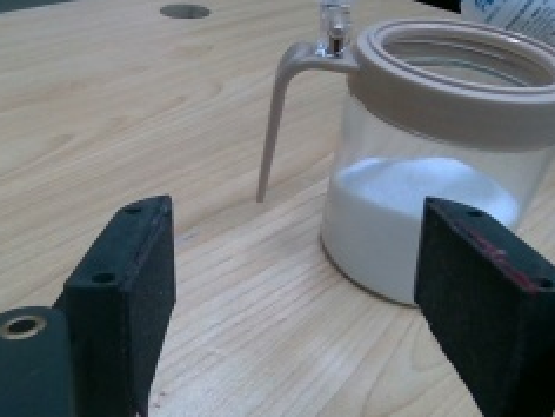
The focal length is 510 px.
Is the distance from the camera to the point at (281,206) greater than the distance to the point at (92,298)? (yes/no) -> Yes.
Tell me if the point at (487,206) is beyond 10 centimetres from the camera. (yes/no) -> Yes.
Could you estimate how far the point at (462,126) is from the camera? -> 16.0 centimetres.
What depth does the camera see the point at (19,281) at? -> 19.8 centimetres.
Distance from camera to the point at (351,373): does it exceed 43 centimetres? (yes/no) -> No.
